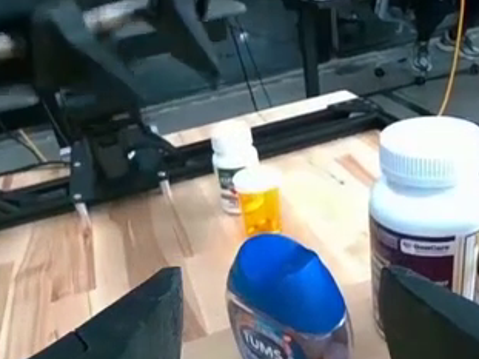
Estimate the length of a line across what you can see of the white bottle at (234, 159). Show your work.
Physical span ≈ 10.2 cm
Edge pixels: (234, 120), (234, 214)
Span in pixels = 214 - 120 = 94 px
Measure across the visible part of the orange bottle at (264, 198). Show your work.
Physical span ≈ 4.3 cm
Edge pixels: (237, 202), (281, 196)
Span in pixels = sqrt((281 - 237)^2 + (202 - 196)^2) = 44 px
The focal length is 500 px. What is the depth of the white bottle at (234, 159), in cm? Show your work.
Depth = focal length * physical span / span in pixels = 500 * 10.2 / 94 = 54.3 cm
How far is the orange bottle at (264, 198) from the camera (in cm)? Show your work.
Depth = focal length * physical span / span in pixels = 500 * 4.3 / 44 = 48.9 cm
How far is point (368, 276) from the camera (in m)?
0.421
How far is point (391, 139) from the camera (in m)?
0.254
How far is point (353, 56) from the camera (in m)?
3.567
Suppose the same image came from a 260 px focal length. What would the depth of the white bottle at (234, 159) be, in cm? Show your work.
Depth = focal length * physical span / span in pixels = 260 * 10.2 / 94 = 28.2 cm
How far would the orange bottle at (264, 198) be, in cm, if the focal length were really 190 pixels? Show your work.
Depth = focal length * physical span / span in pixels = 190 * 4.3 / 44 = 18.6 cm
